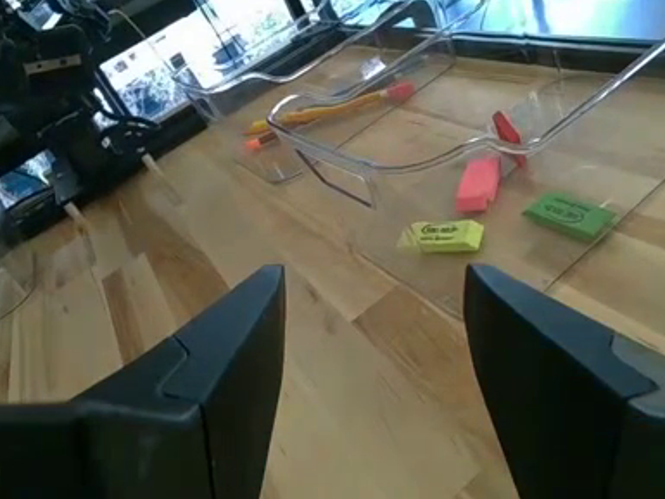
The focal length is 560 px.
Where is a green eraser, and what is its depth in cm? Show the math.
Location: (557, 213)
Opposite edges: (534, 203), (604, 228)
Size in the image = √((604 - 534)² + (228 - 203)²) = 74 px
Physical size ≈ 4.4 cm
Distance from the camera = focal length · physical size / size in the image = 560 · 4.4 / 74 = 33.3 cm
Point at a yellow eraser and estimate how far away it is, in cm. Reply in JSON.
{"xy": [427, 235], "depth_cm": 34.7}
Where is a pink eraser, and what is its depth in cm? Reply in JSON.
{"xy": [481, 180], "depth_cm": 37.6}
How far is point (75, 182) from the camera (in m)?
0.69
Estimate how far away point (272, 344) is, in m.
0.09
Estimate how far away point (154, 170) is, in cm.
67.6
